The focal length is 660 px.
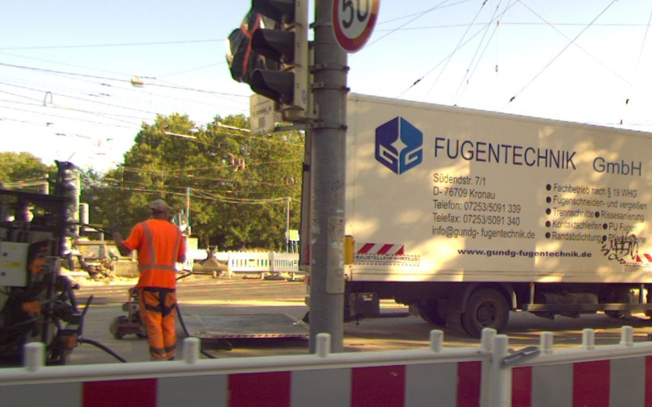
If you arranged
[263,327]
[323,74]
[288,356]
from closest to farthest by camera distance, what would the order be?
[323,74] → [288,356] → [263,327]

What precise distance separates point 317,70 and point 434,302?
6335 mm

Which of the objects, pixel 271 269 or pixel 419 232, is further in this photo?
pixel 271 269

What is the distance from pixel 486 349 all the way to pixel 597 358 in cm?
159

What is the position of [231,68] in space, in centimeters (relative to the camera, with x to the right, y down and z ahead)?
(-67, -97, 523)

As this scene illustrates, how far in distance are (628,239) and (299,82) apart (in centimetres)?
788

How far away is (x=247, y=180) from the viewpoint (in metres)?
77.0

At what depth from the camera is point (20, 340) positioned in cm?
657

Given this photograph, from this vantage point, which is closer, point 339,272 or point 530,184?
point 339,272

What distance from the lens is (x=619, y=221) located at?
10418 mm

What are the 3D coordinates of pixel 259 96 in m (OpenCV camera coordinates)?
(-0.47, -0.75, 5.09)

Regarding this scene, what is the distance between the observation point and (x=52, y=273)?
6.94 meters

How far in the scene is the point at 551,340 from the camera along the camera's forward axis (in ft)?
29.3

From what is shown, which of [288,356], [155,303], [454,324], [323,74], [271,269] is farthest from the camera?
[271,269]

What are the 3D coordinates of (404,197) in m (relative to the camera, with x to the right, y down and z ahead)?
(1.13, -0.08, 9.43)

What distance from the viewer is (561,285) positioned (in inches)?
407

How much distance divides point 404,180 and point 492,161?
149 centimetres

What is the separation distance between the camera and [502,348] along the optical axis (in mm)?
8555

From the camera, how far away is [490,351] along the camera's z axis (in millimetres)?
8262

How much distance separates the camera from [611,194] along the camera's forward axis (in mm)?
10400

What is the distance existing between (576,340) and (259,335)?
4.59m

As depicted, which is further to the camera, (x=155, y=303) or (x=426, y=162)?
(x=426, y=162)

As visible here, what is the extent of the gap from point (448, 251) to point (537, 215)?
5.44ft
